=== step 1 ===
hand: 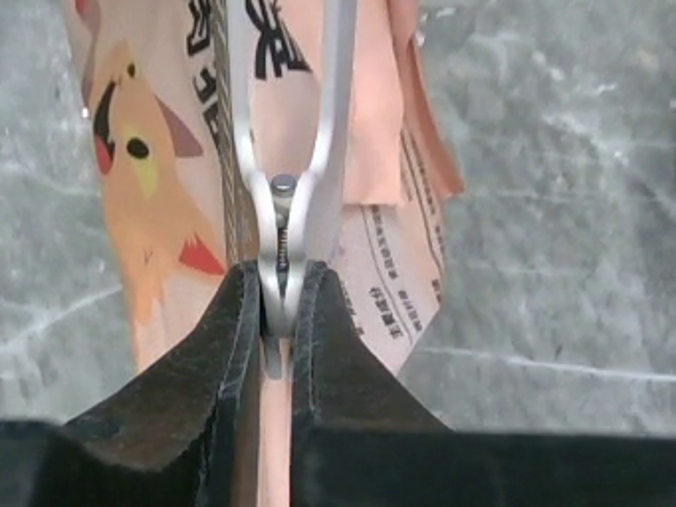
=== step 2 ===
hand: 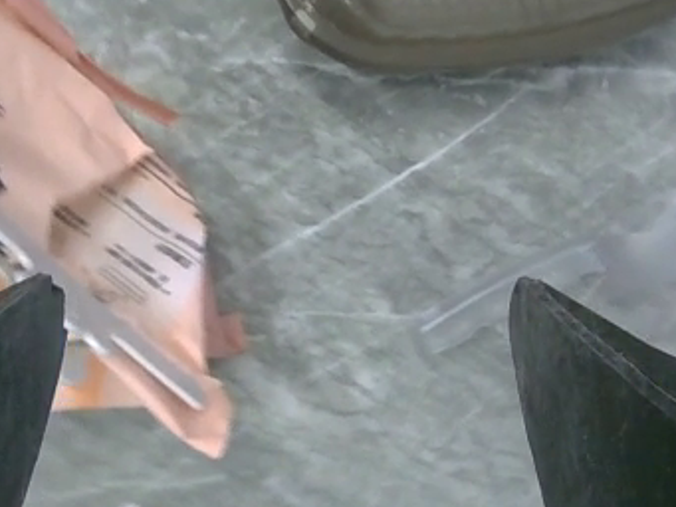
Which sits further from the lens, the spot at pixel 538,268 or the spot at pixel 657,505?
the spot at pixel 538,268
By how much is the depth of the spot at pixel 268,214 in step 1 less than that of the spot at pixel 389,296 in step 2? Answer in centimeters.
33.1 cm
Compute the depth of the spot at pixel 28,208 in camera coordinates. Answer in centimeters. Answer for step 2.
30.1 cm
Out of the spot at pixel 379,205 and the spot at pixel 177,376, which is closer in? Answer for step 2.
the spot at pixel 177,376
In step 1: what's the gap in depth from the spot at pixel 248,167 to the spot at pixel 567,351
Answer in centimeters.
22.0 cm
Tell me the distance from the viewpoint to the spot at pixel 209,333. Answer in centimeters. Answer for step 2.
44.6 cm
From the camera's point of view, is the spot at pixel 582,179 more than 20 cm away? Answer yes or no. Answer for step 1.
yes
